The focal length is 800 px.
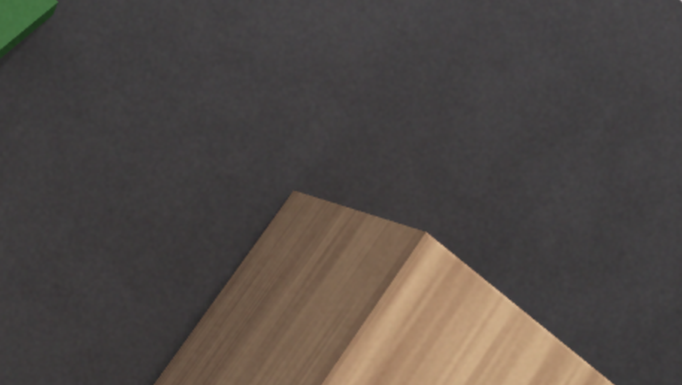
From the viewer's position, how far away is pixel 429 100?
260 millimetres

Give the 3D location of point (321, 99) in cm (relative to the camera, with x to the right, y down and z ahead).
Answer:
(-0.6, -2.9, 24.6)

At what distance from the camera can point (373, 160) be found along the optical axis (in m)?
0.255

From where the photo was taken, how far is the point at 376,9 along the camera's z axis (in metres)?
0.250

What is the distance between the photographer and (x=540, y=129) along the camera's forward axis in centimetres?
27.7

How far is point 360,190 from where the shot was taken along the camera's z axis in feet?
0.834

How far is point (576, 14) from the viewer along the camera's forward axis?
278 mm

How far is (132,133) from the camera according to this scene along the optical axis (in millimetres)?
225

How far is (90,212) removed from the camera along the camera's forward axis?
223mm

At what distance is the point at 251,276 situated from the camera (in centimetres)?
22.8
